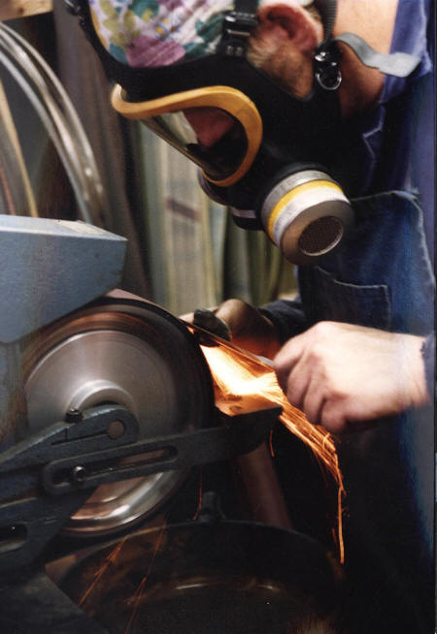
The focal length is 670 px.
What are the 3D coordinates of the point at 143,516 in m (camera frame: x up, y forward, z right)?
(-0.33, 1.12, -0.13)

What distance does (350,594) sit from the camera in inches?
46.4

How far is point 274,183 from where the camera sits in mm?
1026

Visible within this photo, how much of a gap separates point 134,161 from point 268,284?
297 mm

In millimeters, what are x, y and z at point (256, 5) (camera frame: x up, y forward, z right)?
(445, 959, 55)

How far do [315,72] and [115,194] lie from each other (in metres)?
0.35

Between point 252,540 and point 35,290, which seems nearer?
point 35,290

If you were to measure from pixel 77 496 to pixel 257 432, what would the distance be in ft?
1.00

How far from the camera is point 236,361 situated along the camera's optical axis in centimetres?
111

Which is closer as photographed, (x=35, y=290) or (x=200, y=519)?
(x=35, y=290)

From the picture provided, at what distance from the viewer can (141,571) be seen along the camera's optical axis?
1.14 m

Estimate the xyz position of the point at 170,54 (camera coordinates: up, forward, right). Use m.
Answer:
(0.37, 0.95, -0.07)

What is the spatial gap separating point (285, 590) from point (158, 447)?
0.39m

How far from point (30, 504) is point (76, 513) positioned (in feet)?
0.29

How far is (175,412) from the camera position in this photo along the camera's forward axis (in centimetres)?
109

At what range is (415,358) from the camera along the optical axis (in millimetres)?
1108

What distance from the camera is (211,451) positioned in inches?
43.1

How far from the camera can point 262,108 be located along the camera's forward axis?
101 cm

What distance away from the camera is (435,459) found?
1162 mm

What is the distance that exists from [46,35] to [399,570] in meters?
1.05
